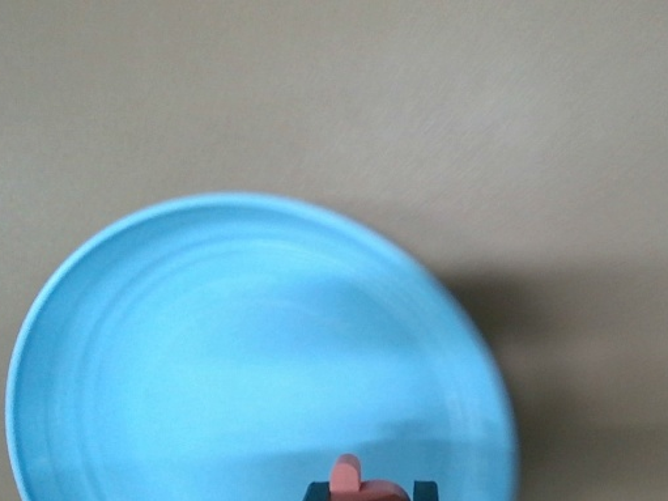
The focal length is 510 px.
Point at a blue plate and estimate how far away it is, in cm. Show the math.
Location: (229, 340)
Opposite edges: (7, 410), (489, 356)
Apparent size = √((489 - 7)² + (410 - 356)²) = 485 px
True size ≈ 18.4 cm
Depth = focal length · true size / apparent size = 510 · 18.4 / 485 = 19.3 cm
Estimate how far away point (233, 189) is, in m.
0.194
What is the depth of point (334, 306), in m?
0.190
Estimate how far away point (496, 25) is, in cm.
17.4
